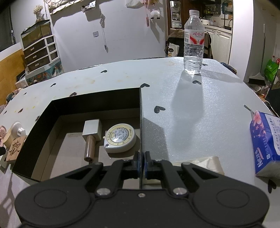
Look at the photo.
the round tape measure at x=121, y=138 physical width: 5.4 cm
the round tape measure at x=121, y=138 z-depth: 20.7 cm
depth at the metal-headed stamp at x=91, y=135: 21.7 cm
